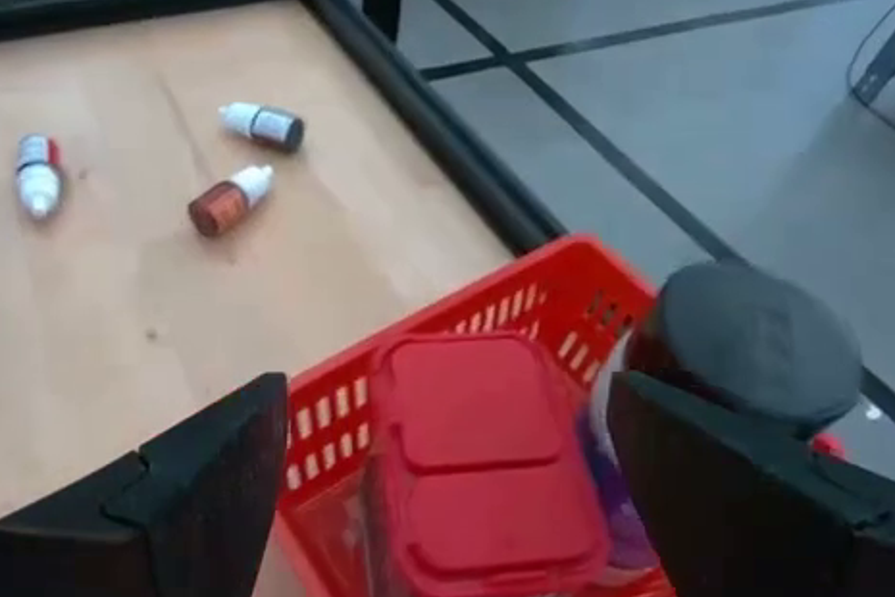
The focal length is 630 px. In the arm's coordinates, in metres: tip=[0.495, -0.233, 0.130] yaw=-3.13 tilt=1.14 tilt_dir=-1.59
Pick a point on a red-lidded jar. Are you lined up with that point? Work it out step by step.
Red-lidded jar: at (476, 457)
Going straight down, the gripper lands at: (422, 497)
Error right in the picture ≈ 0.013 m
Error up in the picture ≈ 0.010 m
Picture right, in the arm's axes = (cos(yaw), sin(yaw)) = (cos(-3.13), sin(-3.13)) = (-1.000, -0.012)
Picture up, in the arm's axes = (-sin(yaw), cos(yaw)) = (0.012, -1.000)
Move = error right × picture right + error up × picture up = 0.013 × (-1.000, -0.012) + 0.010 × (0.012, -1.000) = (-0.013, -0.010) m
Target = tip + move = (0.495, -0.233) + (-0.013, -0.010) = (0.482, -0.243) m
Length of the move = √((-0.013)² + (-0.010)²) = 0.016 m
Lined up (within 0.02 m)? 0.016 < 0.02, so yes
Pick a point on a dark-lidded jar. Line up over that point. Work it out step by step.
Dark-lidded jar: at (749, 341)
Going straight down, the gripper lands at: (422, 497)
Error right in the picture ≈ 0.068 m
Error up in the picture ≈ 0.023 m
Picture right, in the arm's axes = (cos(yaw), sin(yaw)) = (cos(-3.13), sin(-3.13)) = (-1.000, -0.012)
Picture up, in the arm's axes = (-sin(yaw), cos(yaw)) = (0.012, -1.000)
Move = error right × picture right + error up × picture up = 0.068 × (-1.000, -0.012) + 0.023 × (0.012, -1.000) = (-0.068, -0.024) m
Target = tip + move = (0.495, -0.233) + (-0.068, -0.024) = (0.427, -0.257) m
Length of the move = √((-0.068)² + (-0.024)²) = 0.072 m
Already lined up (within 0.02 m)? 0.072 ≥ 0.02, so no
